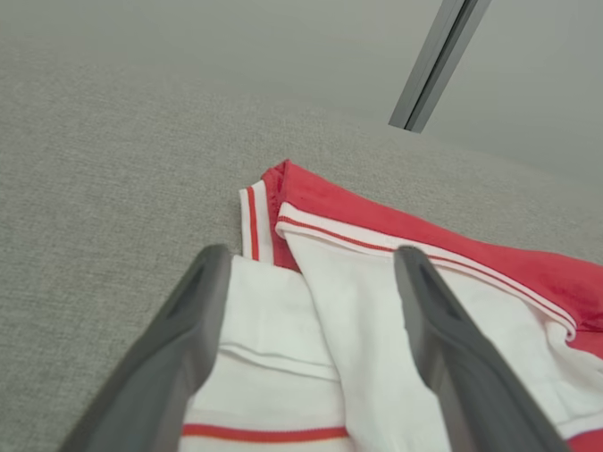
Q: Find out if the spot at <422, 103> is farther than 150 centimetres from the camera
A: no
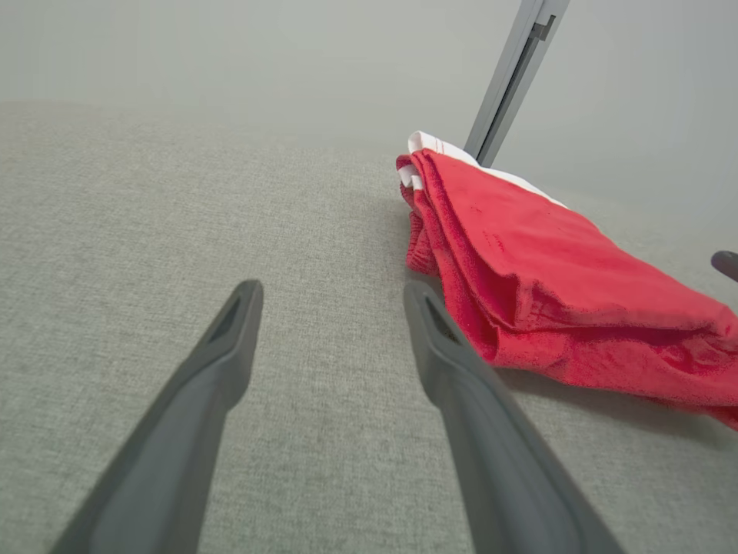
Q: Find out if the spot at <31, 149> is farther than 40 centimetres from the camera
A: no
